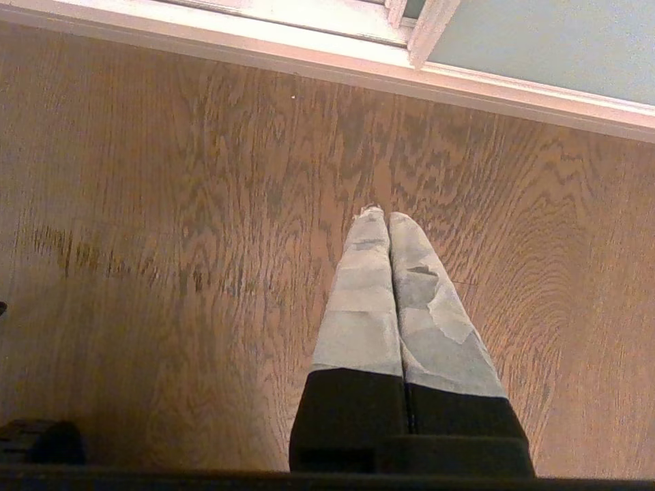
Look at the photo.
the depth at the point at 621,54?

0.380 metres, roughly.

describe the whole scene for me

A black gripper with its two fingers wrapped in pale, worn tape points out over a brown wood-grain surface. A pale pinkish-white frame or trim runs along the top, with a plain grey-green panel at the upper right. There are some darker marks on the wood at the left, and dark parts show at the lower left edge.

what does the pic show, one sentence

It shows a wrist camera view of two taped gripper fingers held together above a bare wood-grain surface, with pale trim along the far edge.

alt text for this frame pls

A closed gripper with tape-wrapped fingertips over a brown wood-grain surface.

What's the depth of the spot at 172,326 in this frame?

That's 0.589 metres.

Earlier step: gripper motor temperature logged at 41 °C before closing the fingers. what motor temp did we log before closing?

The logged motor temperature was 41 °C.

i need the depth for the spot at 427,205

Approximately 0.579 metres.

